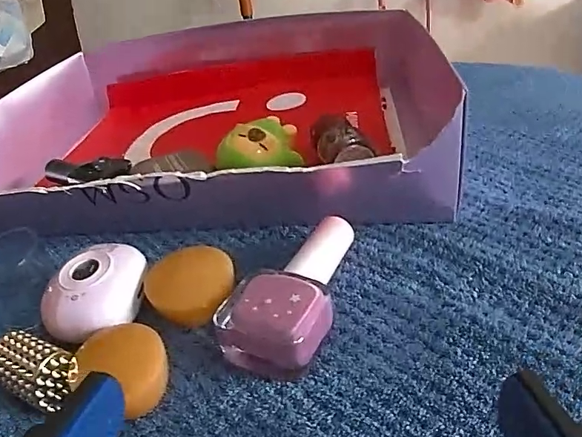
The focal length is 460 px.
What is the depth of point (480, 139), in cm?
29.1
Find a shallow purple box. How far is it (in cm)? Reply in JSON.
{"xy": [428, 176], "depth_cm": 19.9}
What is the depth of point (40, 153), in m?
0.33
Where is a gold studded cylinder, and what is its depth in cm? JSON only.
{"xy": [36, 370], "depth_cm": 13.7}
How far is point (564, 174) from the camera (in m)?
0.25
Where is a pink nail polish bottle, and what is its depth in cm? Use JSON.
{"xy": [283, 317], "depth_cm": 15.4}
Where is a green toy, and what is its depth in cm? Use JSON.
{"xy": [257, 146], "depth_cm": 23.6}
